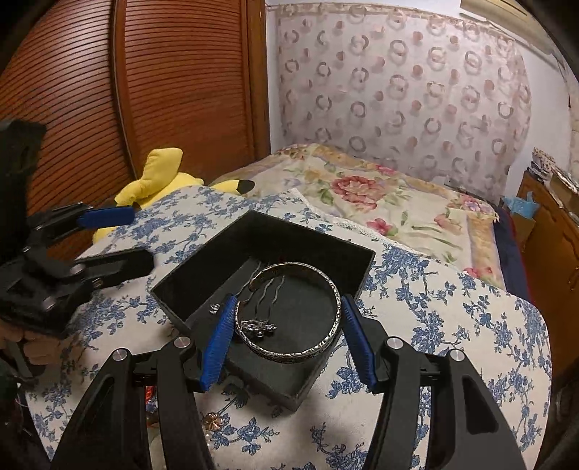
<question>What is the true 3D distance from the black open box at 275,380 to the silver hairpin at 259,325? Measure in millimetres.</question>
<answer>48</answer>
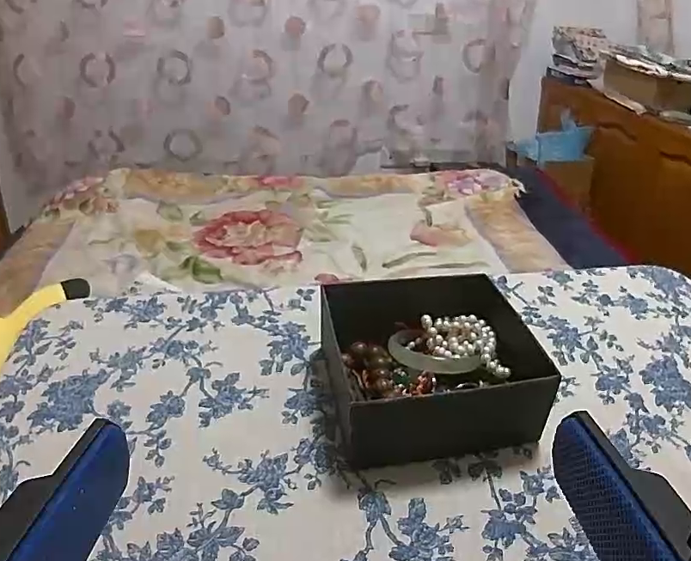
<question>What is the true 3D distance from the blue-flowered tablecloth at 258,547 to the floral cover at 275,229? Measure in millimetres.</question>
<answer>1033</answer>
